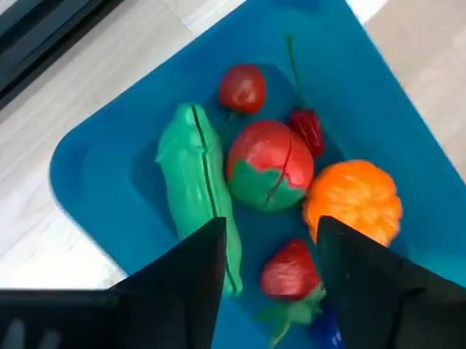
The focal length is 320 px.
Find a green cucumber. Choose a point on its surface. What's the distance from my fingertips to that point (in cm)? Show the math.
Where the fingertips would meet: pixel (274, 232), depth ≈ 11.0 cm
Green cucumber: pixel (196, 184), depth ≈ 14.5 cm
Ahead = object depth - fingertip depth = 14.5 - 11.0 = 3.5 cm
Right of the fingertips ≈ -3.3 cm
Down from the fingertips ≈ -1.6 cm
Straight-line distance = √(ahead² + right² + down²) = √(3.5² + (-3.3)² + (-1.6)²) = 5.1 cm
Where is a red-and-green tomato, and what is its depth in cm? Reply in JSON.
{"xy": [270, 165], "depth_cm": 14.1}
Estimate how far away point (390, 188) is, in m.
0.156
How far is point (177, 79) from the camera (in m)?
0.156
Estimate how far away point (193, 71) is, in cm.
15.9
